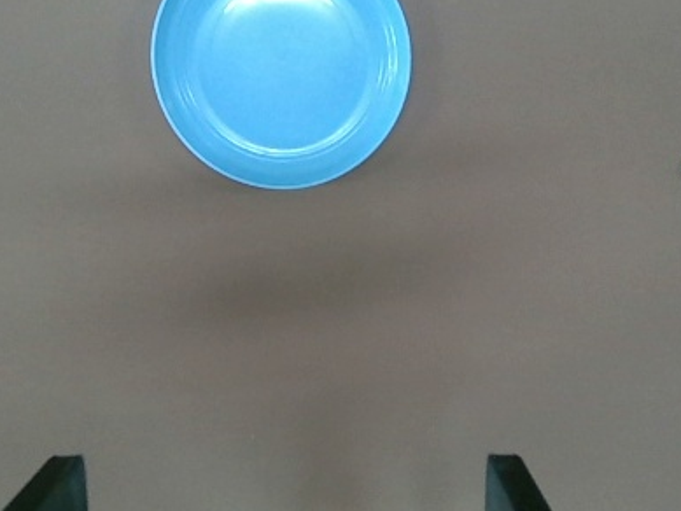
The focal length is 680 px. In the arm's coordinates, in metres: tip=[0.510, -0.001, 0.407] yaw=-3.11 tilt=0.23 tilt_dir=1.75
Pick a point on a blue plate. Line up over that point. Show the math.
Blue plate: pixel (280, 44)
Going straight down, the gripper lands at: (300, 134)
Gap right in the picture: about -0.013 m
Gap up in the picture: about 0.070 m
Picture right, in the arm's axes = (cos(yaw), sin(yaw)) = (cos(-3.11), sin(-3.11)) = (-1.000, -0.032)
Picture up, in the arm's axes = (-sin(yaw), cos(yaw)) = (0.032, -1.000)
Move = gap right * picture right + gap up * picture up = -0.013 * (-1.000, -0.032) + 0.070 * (0.032, -1.000) = (0.015, -0.070) m
Goal = tip + move = (0.510, -0.001) + (0.015, -0.070) = (0.525, -0.071) m
Length of the move = sqrt(0.015^2 + (-0.070)^2) = 0.072 m
Lined up before the move (within 0.02 m)? 0.072 >= 0.02, so no
